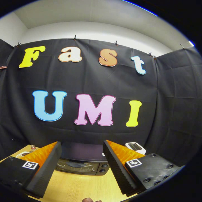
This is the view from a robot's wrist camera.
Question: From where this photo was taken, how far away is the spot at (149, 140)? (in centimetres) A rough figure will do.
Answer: Roughly 97cm.

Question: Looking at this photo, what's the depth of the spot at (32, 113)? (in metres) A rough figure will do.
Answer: Roughly 0.70m.

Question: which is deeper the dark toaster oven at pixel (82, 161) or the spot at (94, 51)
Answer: The spot at (94, 51).

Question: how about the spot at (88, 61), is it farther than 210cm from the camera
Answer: No.

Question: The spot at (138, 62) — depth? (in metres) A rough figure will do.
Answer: Roughly 1.03m.

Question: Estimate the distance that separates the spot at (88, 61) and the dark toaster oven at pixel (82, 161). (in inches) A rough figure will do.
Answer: Roughly 38in.

